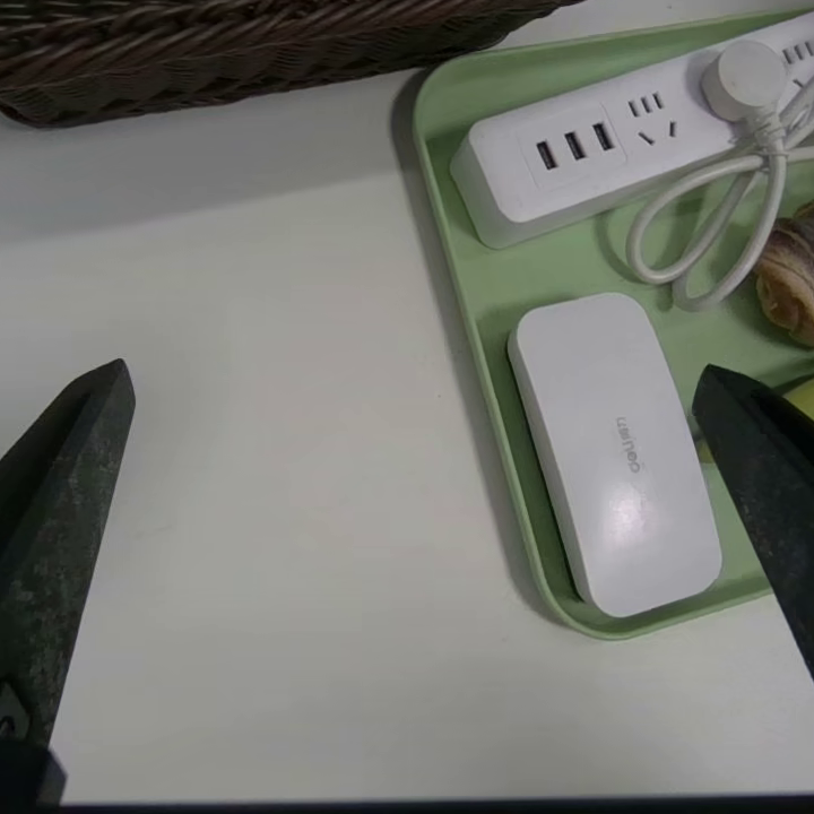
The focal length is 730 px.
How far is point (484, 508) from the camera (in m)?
0.31
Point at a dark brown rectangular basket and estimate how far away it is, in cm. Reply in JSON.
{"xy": [72, 60], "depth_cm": 22.0}
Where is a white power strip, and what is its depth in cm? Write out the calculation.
Position in the image: (555, 159)
Edge pixels: (674, 59), (710, 160)
Size in the image = sqrt((710 - 674)**2 + (160 - 59)**2) = 107 px
Physical size ~ 4.9 cm
Distance = focal length * physical size / size in the image = 730 * 4.9 / 107 = 33.4 cm
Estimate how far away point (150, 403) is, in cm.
30.4
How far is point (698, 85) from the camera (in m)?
0.32
